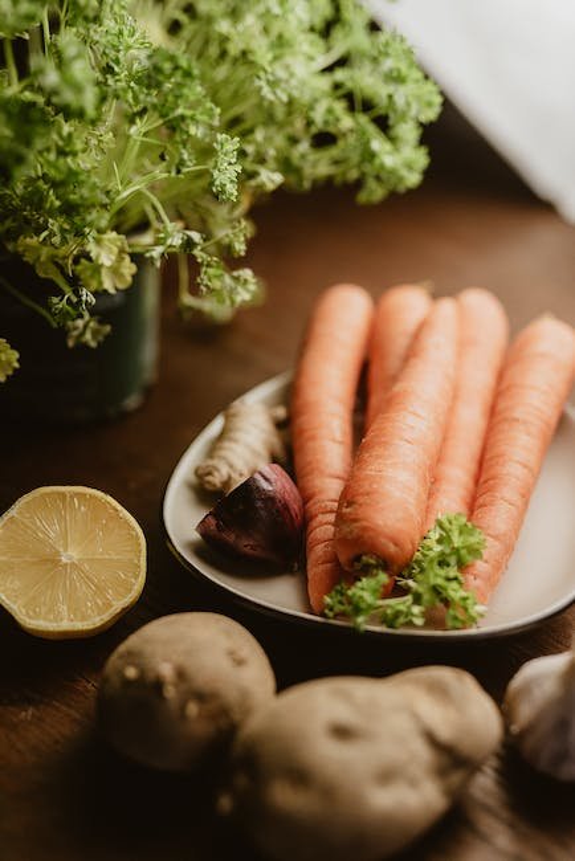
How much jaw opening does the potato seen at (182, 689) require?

63 millimeters

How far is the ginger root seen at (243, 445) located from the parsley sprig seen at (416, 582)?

115 millimeters

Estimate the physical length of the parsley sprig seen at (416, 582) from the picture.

63 millimeters

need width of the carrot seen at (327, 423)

27 millimeters

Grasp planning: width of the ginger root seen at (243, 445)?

24 millimeters

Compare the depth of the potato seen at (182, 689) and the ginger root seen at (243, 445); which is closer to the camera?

the potato

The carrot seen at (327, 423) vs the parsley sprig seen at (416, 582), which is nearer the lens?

the parsley sprig

